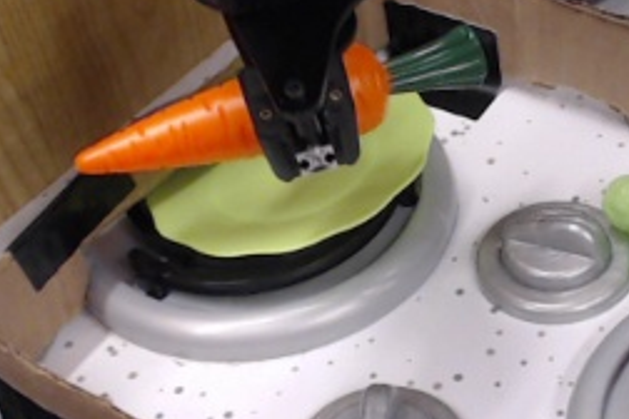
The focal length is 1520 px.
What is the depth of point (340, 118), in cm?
42.2
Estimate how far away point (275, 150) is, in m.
0.425
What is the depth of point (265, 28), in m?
0.401
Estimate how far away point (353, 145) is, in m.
0.437
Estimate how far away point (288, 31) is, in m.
0.400
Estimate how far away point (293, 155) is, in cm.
44.3
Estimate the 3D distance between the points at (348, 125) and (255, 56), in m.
0.039
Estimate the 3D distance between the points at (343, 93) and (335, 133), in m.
0.029
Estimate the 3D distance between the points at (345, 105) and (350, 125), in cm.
0.9
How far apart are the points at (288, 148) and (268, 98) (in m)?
0.035
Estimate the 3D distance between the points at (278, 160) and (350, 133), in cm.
2.2
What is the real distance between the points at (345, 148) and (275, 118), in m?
0.038
